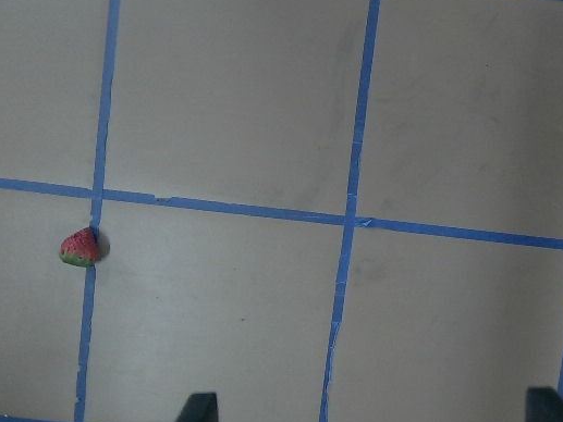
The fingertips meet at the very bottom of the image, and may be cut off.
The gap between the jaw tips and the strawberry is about 39 cm.
